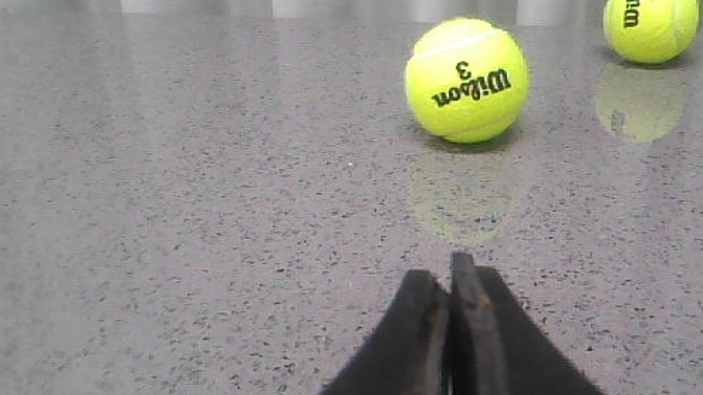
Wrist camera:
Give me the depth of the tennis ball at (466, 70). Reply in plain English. The distance between the lens and the tennis ball at (466, 70) is 14.1 in.
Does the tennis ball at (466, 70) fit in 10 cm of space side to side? Yes
